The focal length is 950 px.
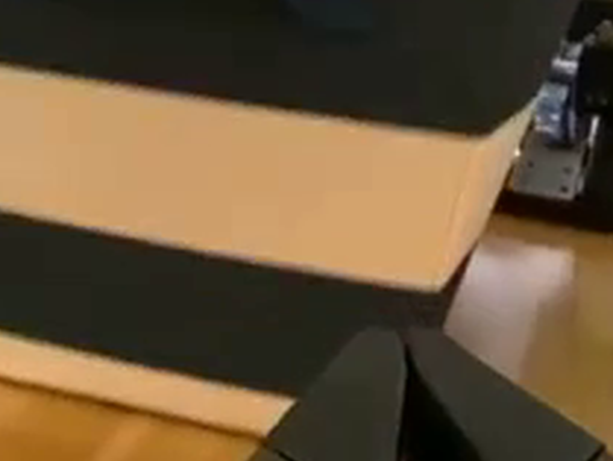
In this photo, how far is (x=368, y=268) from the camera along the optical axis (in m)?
0.391

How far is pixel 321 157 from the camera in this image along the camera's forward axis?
1.233 ft

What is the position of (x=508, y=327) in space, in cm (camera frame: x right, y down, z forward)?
(12.0, 5.8, 57.1)

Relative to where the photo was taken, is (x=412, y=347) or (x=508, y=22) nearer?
(x=412, y=347)

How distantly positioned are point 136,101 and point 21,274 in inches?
4.29

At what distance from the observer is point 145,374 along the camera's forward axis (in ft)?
1.438

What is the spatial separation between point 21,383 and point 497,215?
1.339 feet

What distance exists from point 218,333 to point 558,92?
0.478m

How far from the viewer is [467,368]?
0.093m

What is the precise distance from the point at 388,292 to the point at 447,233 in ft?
0.119

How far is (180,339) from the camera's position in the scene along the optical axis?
16.79 inches

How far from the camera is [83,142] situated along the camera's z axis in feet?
1.283

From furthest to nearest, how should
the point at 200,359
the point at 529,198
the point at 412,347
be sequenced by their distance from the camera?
the point at 529,198, the point at 200,359, the point at 412,347

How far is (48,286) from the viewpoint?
1.413ft

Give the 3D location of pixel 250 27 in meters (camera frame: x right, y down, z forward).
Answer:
(-0.021, -0.075, 0.351)

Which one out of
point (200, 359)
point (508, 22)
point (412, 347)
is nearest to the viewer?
point (412, 347)

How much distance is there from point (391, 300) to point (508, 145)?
0.080 metres

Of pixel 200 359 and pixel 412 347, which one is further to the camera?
pixel 200 359

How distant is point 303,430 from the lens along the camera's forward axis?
7.9 cm

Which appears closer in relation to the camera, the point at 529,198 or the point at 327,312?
the point at 327,312

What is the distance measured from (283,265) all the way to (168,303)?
0.058 m

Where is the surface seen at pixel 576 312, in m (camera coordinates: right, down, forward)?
(0.168, 0.051, 0.597)

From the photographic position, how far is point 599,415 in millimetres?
488
